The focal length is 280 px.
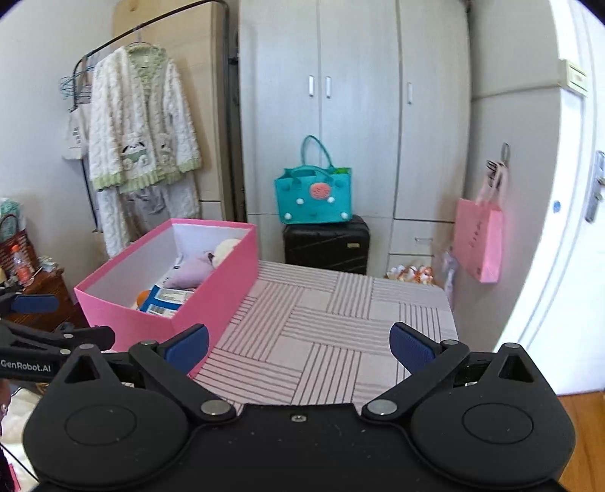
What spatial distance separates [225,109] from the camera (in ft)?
4.159

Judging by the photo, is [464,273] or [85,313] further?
[464,273]

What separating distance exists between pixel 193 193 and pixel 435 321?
4.275 feet

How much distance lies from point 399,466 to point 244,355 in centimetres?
37.1

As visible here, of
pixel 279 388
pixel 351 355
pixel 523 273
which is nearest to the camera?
pixel 279 388

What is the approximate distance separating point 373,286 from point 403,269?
3.064 feet

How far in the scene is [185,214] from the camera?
1373 millimetres

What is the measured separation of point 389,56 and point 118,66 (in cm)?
110.8

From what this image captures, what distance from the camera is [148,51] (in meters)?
0.838

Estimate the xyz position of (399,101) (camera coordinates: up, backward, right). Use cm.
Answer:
(69.2, -100.9, 43.3)

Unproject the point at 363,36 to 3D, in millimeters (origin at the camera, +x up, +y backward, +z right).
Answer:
(956, -883, 279)

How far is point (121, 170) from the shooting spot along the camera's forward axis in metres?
0.883

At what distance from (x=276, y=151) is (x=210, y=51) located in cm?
65.2

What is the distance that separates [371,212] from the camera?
127.5 centimetres

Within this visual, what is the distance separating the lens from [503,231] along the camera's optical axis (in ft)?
2.570

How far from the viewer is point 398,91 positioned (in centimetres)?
98.7

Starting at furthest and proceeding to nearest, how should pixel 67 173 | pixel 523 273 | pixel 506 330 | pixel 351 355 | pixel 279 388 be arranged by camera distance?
pixel 67 173, pixel 506 330, pixel 523 273, pixel 351 355, pixel 279 388

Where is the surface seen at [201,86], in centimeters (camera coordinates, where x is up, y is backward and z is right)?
(87.1, -113.8, -47.4)

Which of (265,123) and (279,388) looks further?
(265,123)

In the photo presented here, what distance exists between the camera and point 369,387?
12.99 inches

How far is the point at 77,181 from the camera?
1191mm

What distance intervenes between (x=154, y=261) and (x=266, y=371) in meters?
0.331

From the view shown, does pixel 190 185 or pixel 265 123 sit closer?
pixel 265 123
